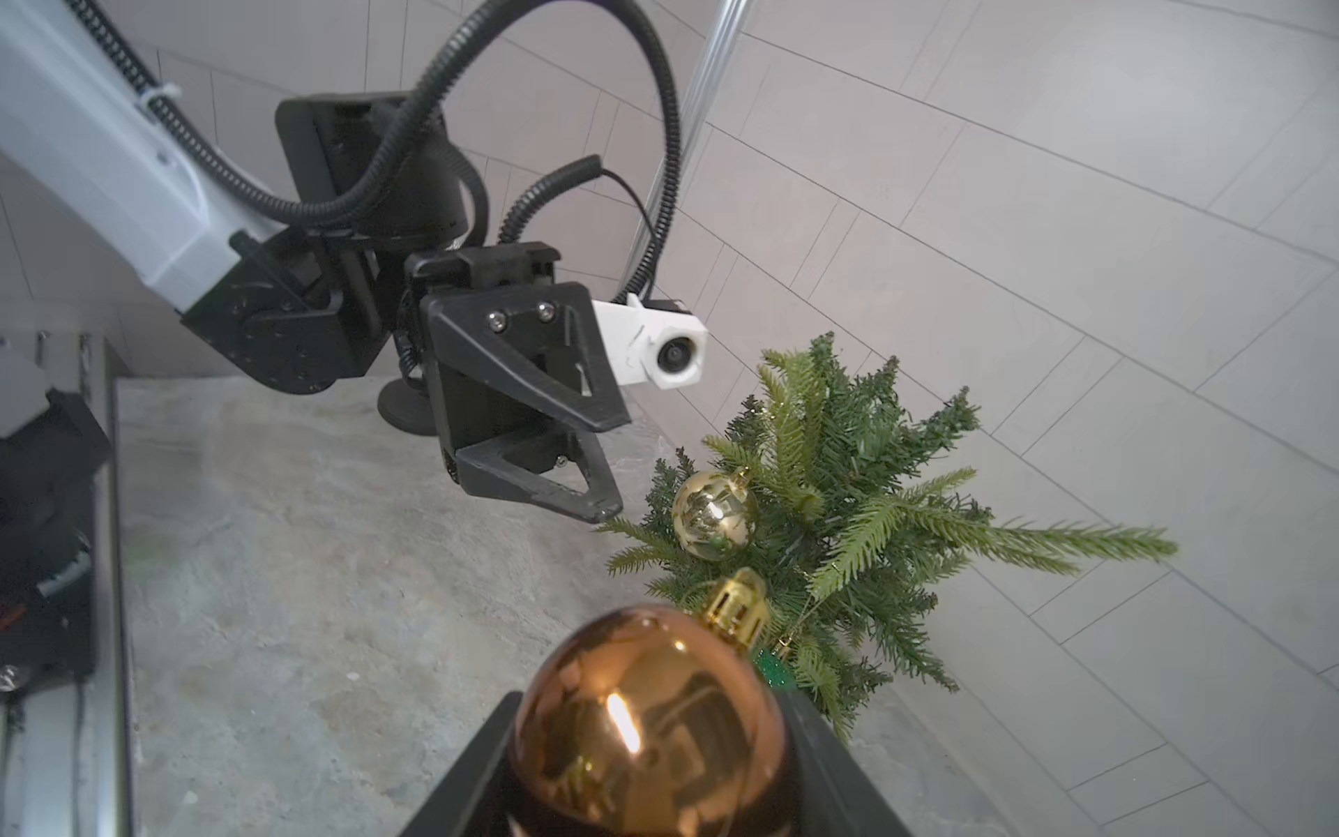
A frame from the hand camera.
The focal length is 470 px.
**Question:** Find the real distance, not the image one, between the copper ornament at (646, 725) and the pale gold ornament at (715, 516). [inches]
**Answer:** 9.0 inches

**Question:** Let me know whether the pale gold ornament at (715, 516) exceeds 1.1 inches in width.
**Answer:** yes

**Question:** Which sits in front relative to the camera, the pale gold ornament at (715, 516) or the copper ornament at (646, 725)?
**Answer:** the copper ornament

